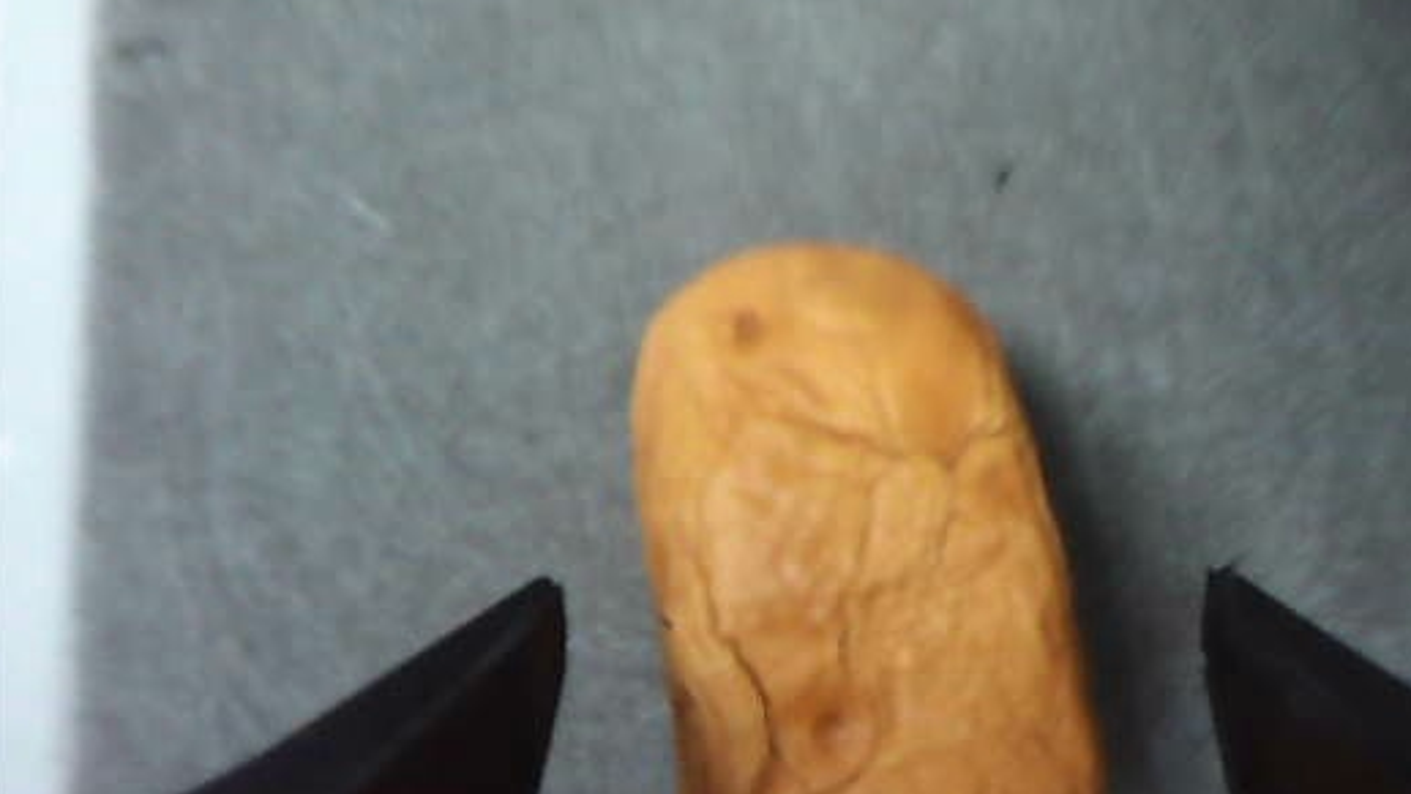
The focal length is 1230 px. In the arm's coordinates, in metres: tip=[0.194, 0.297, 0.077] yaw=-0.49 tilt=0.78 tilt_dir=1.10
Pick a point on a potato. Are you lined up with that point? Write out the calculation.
Potato: at (866, 612)
Spot straight below the gripper: (891, 624)
Gap right in the image ≈ -0.003 m
Gap up in the image ≈ 0.002 m
Image right, in the arm's axes = (cos(yaw), sin(yaw)) = (cos(-0.49), sin(-0.49)) = (0.882, -0.471)
Image up, in the arm's axes = (-sin(yaw), cos(yaw)) = (0.471, 0.882)
Move = gap right × image right + gap up × image up = -0.003 × (0.882, -0.471) + 0.002 × (0.471, 0.882) = (-0.002, 0.003) m
Target = tip + move = (0.194, 0.297) + (-0.002, 0.003) = (0.192, 0.300) m
Length of the move = √((-0.002)² + 0.003²) = 0.004 m
Lined up (within 0.02 m)? 0.004 < 0.02, so yes
